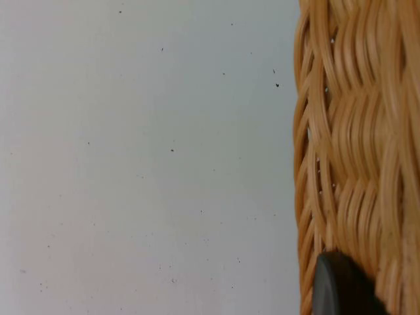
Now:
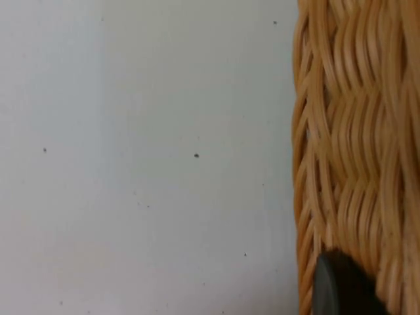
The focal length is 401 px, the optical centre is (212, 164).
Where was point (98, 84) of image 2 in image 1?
[113, 106]
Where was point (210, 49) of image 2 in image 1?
[181, 86]
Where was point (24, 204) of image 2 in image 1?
[72, 170]
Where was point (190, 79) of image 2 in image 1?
[168, 104]
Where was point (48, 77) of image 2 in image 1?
[86, 102]
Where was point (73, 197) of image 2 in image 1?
[98, 168]
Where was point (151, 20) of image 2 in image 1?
[145, 70]
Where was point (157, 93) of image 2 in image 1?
[147, 111]
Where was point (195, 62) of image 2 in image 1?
[171, 94]
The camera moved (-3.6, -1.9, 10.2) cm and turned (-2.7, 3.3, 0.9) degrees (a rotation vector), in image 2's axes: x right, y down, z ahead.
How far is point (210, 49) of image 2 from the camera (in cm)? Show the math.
Same point in image 1: (181, 86)
Lens distortion: small
Corrected for the turn = (181, 86) rotated by (2.7, -3.3, -0.9) degrees = (156, 66)
Shift in x = 156 - 210 = -54 px
Pixels from centre = 156 - 212 = -56 px
Depth = (focal length × move right - pixels from centre × move ahead) / shift = (401 × (-3.6) - (-56) × 10.2) / (-54) = (-1443.6 - (-571.2)) / (-54) = -872.4 / (-54) = 16.2 cm
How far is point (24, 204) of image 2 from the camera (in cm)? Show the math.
Same point in image 1: (72, 170)
Lens distortion: small
Corrected for the turn = (72, 170) rotated by (2.7, -3.3, -0.9) degrees = (45, 153)
Shift in y = 153 - 204 = -51 px
Pixels from centre = 153 - 164 = -11 px
Depth = (focal length × move down - pixels from centre × move ahead) / shift = (401 × (-1.9) - (-11) × 10.2) / (-51) = (-761.9 - (-112.2)) / (-51) = -649.7 / (-51) = 12.7 cm
